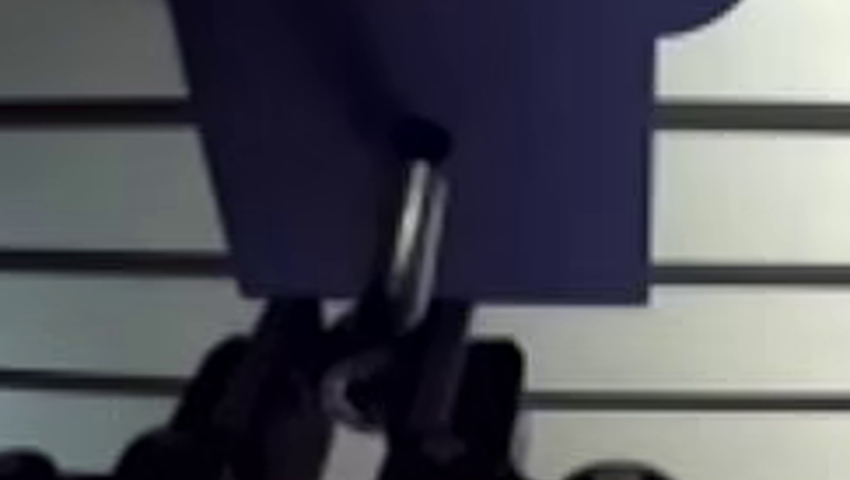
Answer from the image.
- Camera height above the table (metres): 0.233
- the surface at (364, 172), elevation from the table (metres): 0.070
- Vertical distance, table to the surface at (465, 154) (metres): 0.070
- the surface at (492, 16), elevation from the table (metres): 0.069
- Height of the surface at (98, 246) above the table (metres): 0.000
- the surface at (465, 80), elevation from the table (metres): 0.070
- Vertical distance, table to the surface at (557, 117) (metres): 0.069
